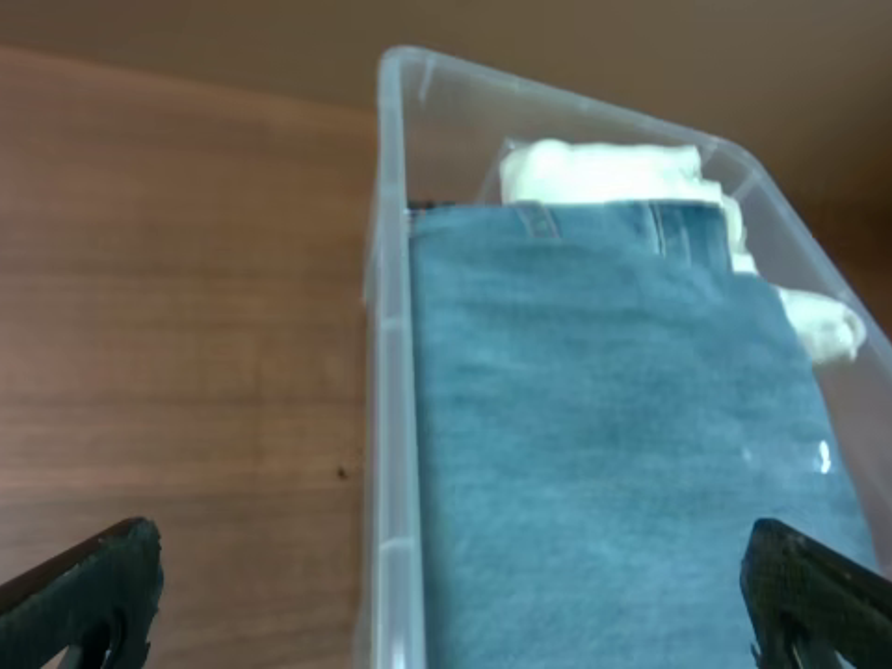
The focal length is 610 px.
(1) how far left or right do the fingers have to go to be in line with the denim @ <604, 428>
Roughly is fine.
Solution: 5 cm to the right.
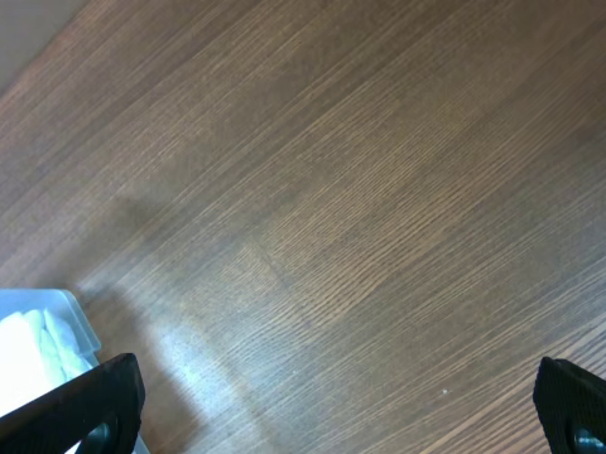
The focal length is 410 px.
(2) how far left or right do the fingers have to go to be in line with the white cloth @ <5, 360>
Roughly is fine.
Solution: 27 cm to the left.
